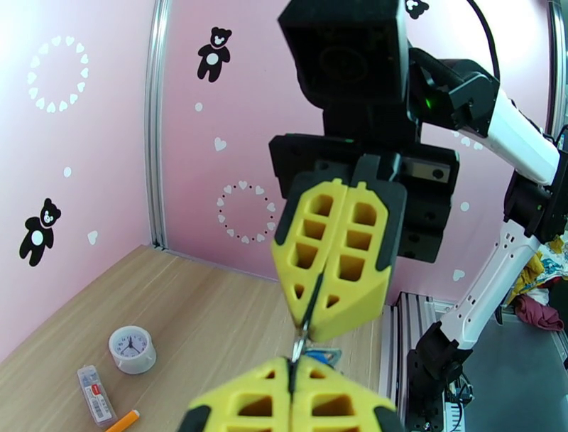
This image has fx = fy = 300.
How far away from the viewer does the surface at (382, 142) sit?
The surface at (382, 142) sits about 0.155 metres away.

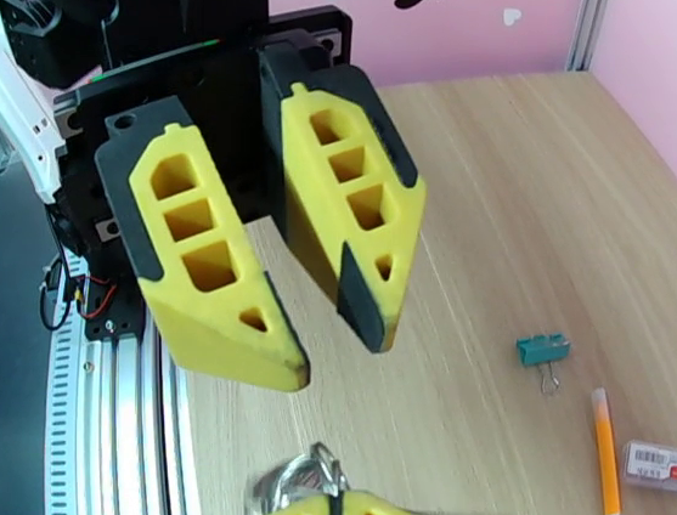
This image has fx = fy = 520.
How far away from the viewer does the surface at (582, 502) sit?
The surface at (582, 502) sits about 0.385 metres away.

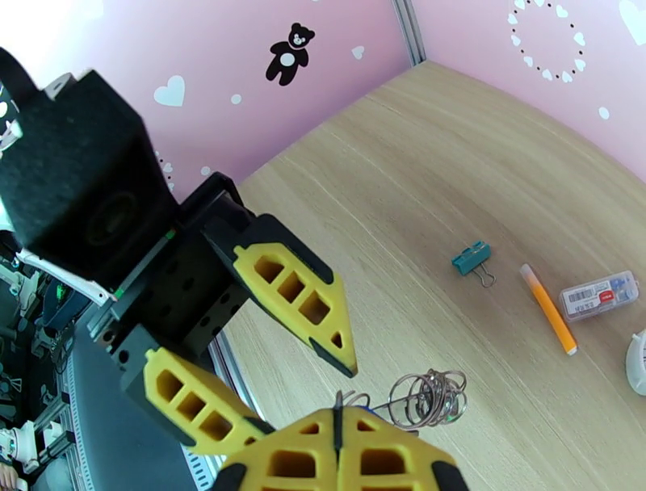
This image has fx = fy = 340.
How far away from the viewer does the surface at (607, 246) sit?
The surface at (607, 246) sits about 0.353 metres away.

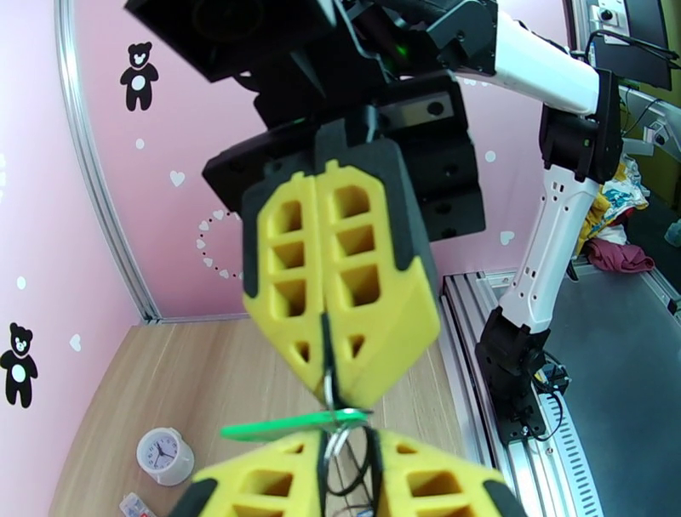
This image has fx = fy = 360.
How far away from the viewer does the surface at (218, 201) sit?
The surface at (218, 201) sits about 0.682 metres away.

